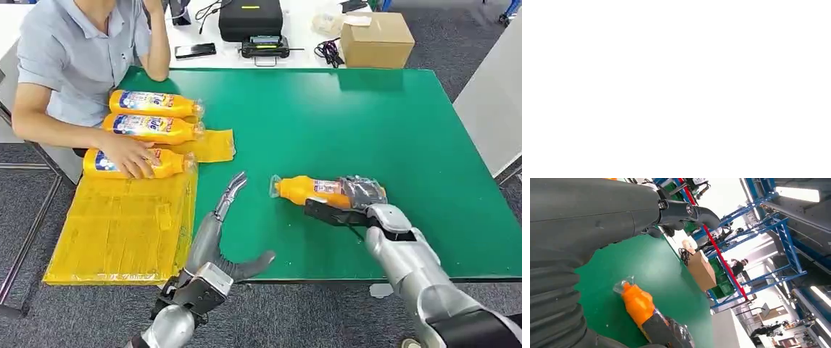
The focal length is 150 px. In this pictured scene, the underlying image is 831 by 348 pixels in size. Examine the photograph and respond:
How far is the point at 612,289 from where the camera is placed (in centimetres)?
39.7

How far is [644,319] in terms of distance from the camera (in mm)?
364

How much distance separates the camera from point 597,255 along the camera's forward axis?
0.407 metres

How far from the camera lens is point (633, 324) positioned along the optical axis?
40.2 centimetres

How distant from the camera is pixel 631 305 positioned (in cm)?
36.8

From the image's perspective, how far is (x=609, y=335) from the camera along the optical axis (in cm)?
33.2

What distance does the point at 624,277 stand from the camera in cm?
45.5
